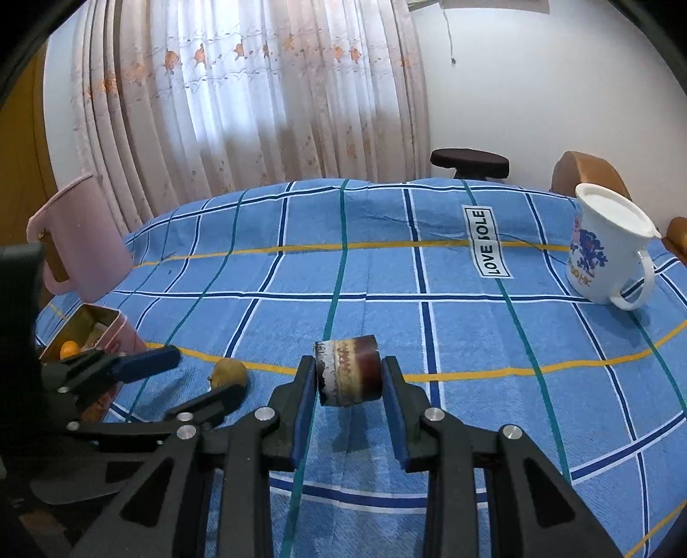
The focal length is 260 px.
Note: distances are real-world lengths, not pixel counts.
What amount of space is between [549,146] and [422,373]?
7.854 feet

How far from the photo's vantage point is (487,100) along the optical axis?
1.494 metres

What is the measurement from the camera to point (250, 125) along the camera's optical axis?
37.87 inches

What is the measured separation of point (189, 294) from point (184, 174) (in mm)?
896

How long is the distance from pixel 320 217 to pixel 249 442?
273 mm

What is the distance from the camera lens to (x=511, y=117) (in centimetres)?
146.6

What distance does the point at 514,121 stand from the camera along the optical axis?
4.817 ft

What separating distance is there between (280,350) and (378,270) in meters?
0.120

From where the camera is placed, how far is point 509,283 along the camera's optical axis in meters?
0.215

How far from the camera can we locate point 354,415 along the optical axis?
0.472 feet

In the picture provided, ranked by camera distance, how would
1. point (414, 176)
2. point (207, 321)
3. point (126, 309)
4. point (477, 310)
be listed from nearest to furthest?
point (477, 310) → point (207, 321) → point (126, 309) → point (414, 176)

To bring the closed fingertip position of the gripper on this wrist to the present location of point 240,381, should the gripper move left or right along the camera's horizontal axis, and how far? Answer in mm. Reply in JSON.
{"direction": "left", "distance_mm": 71}

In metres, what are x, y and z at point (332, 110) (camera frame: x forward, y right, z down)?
(1.224, -0.076, -1.048)

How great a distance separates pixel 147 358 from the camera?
0.460 feet

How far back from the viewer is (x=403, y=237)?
0.273 meters

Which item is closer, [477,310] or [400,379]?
[400,379]

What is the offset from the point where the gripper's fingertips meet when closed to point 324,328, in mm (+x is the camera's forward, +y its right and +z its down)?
(75, -18, -11)

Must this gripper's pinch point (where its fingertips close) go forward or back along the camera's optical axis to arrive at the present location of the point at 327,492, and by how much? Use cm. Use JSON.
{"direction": "back", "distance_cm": 2.1}

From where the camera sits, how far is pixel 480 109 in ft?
5.184

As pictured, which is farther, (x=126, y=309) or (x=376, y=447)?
(x=126, y=309)

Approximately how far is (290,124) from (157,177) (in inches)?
27.81

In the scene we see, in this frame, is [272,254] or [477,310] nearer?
[477,310]

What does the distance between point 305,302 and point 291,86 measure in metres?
1.344

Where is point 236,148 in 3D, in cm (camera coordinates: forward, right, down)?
(100.2, -50.5, -67.7)

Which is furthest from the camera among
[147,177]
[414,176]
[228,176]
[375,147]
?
[414,176]

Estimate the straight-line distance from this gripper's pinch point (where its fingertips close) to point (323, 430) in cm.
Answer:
4.5

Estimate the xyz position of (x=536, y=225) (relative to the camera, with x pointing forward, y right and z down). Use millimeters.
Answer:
(236, 216, -80)
